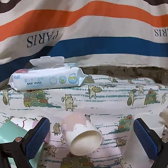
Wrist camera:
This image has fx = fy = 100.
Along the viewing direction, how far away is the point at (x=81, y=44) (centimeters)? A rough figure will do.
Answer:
Approximately 31 centimeters
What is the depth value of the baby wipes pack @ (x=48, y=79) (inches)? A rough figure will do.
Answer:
Approximately 9 inches
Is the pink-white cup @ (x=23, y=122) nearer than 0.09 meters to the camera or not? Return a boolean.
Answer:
False
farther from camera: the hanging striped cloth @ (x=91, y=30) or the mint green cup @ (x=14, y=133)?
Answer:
The hanging striped cloth
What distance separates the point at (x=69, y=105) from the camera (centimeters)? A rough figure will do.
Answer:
Approximately 27 centimeters
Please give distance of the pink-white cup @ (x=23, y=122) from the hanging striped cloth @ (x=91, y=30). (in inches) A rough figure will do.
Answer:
Approximately 13 inches
